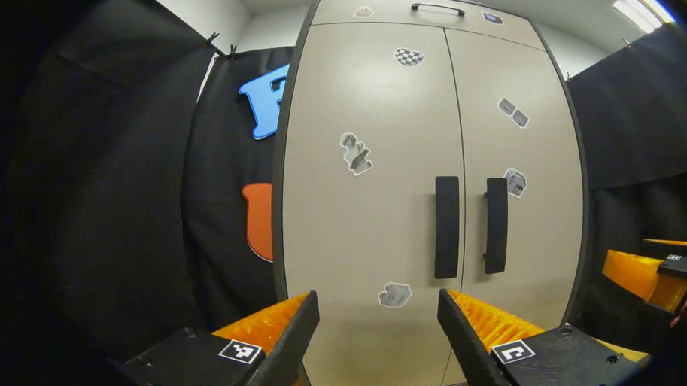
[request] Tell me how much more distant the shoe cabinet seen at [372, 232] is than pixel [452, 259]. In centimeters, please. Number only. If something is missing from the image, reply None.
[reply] 4.4
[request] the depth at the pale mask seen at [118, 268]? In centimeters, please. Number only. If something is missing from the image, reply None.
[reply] None
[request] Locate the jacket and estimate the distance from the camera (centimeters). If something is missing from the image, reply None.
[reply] None
